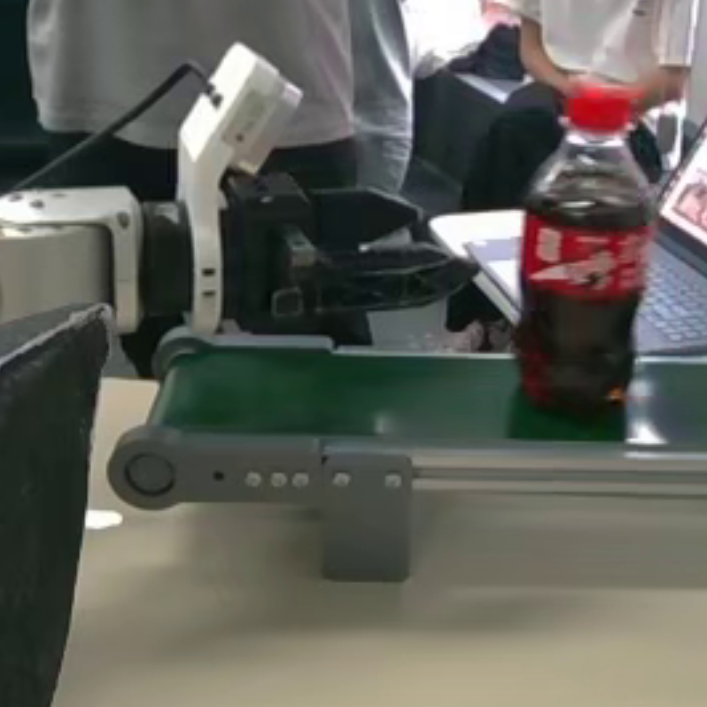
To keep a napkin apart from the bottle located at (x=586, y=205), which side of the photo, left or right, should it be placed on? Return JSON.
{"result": "left"}
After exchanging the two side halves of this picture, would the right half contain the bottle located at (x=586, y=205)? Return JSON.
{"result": "no"}
